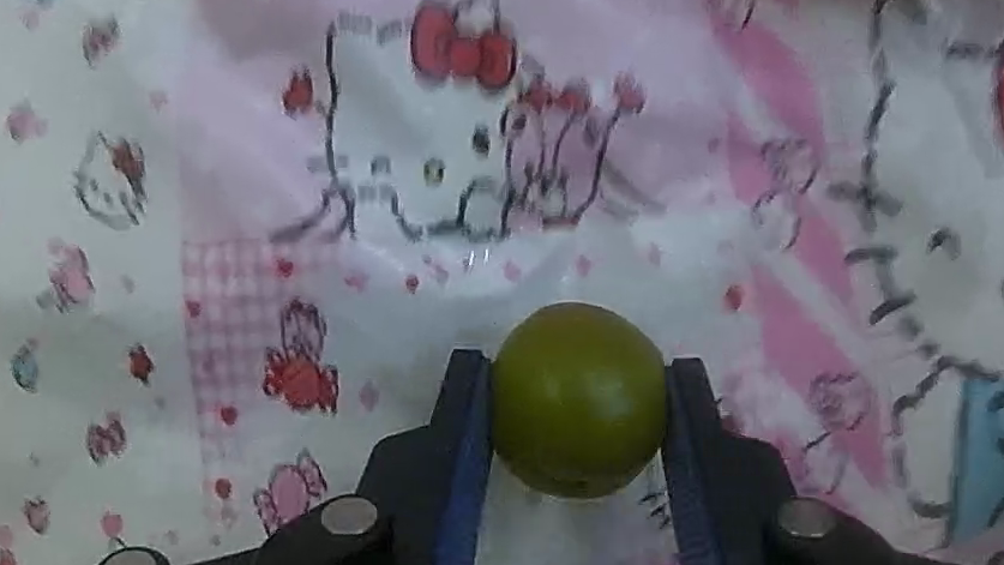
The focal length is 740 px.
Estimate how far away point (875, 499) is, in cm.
14.3
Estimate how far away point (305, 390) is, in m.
0.132
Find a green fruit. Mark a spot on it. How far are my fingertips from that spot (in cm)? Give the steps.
Where the fingertips would meet: pixel (571, 382), depth ≈ 13.1 cm
Green fruit: pixel (578, 400), depth ≈ 11.0 cm
Ahead = object depth - fingertip depth = 11.0 - 13.1 = -2.1 cm
Right of the fingertips ≈ 0.1 cm
Down from the fingertips ≈ -0.3 cm
Total distance = √(ahead² + right² + down²) = √((-2.1)² + 0.1² + (-0.3)²) = 2.1 cm
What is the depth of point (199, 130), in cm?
13.4
